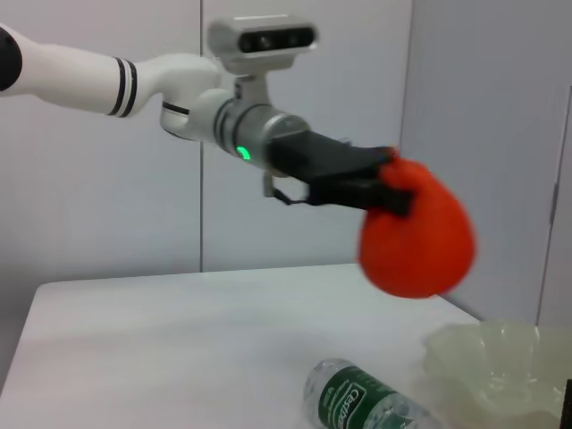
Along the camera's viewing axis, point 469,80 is 78.4 cm out.
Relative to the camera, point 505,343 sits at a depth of 60.7 cm.
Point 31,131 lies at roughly 80.1 cm from the camera.
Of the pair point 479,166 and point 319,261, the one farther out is point 319,261.
